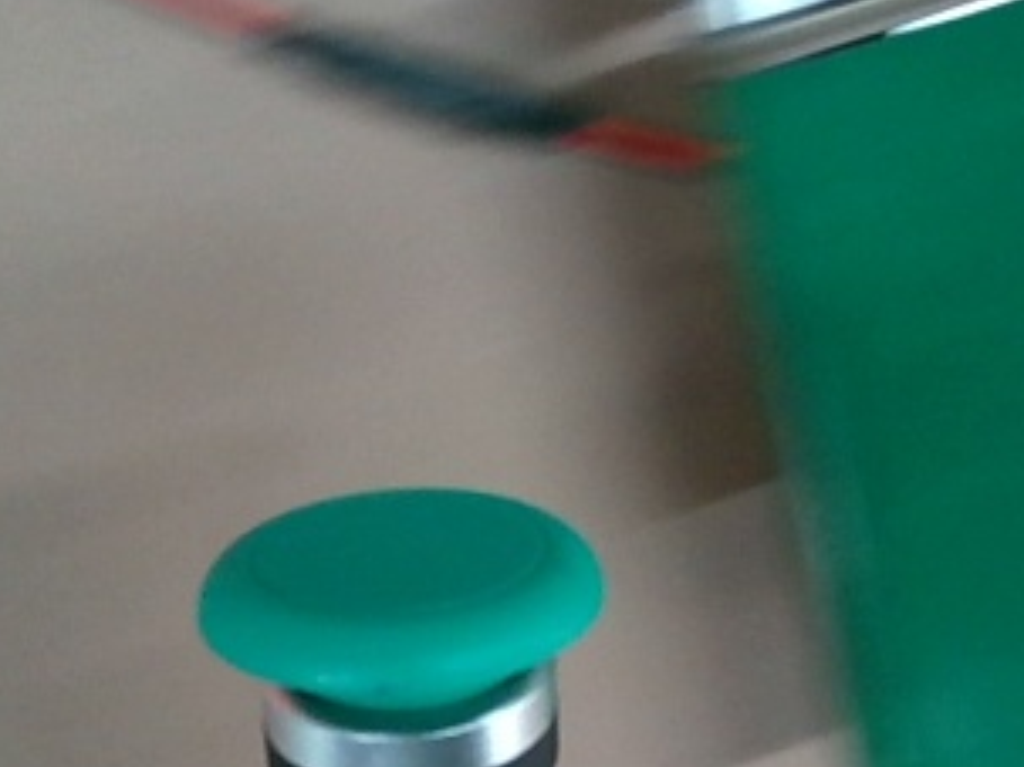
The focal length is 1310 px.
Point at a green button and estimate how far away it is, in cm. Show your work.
Pixel: (390, 599)
Opposite edges: (201, 601), (599, 601)
Apparent size = 599 - 201 = 398 px
Actual size ≈ 3.9 cm
Distance = focal length · actual size / apparent size = 1310 · 3.9 / 398 = 12.8 cm
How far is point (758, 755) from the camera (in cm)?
32.4
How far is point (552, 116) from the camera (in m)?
0.254
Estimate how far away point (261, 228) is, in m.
0.252
